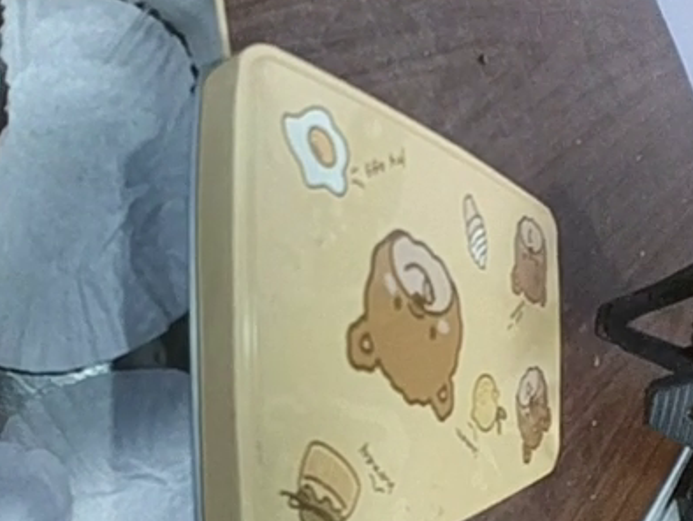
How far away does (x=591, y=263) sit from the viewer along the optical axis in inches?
11.64

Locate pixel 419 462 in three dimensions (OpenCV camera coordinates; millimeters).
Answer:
(19, 52, 146)

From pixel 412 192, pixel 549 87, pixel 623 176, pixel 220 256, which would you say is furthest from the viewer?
pixel 623 176

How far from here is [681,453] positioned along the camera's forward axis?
0.35 metres

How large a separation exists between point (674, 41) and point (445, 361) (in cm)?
43.5

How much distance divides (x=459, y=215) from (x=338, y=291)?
6.7 cm

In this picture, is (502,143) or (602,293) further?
(602,293)

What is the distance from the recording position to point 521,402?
20.8cm

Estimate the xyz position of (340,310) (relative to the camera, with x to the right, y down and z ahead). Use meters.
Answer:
(-0.001, 0.011, 0.129)

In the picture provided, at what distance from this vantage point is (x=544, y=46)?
302 mm

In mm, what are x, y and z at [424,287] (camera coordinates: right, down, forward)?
(21, 7, 161)

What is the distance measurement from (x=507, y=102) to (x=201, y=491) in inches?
9.13

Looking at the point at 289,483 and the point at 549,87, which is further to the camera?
the point at 549,87

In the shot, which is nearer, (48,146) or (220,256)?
(220,256)

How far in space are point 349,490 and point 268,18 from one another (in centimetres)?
15.9

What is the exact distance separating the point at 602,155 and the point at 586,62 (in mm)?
60

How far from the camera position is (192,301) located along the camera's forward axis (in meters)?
0.11

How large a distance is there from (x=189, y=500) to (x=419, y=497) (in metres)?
0.06

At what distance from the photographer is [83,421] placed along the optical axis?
0.453 ft

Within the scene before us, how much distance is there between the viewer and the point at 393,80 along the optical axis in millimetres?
229

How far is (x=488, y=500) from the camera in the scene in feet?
0.58

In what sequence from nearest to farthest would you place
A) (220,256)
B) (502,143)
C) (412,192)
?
(220,256) < (412,192) < (502,143)

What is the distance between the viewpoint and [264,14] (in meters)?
0.20
